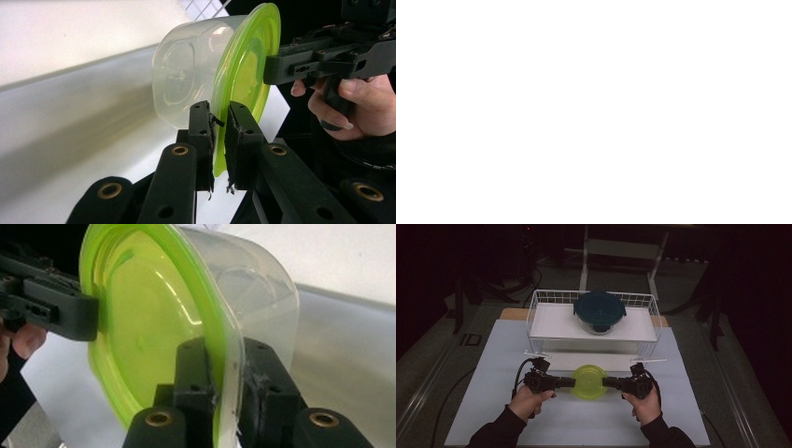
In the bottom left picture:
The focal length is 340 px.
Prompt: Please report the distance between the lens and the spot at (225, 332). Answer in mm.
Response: 96

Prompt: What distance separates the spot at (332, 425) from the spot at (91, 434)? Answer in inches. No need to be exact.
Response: 12

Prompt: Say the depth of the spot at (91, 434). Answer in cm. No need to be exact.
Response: 34

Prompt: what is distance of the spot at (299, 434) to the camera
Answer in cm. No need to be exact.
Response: 7

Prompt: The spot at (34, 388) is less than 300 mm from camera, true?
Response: No

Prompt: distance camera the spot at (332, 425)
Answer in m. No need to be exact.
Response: 0.07

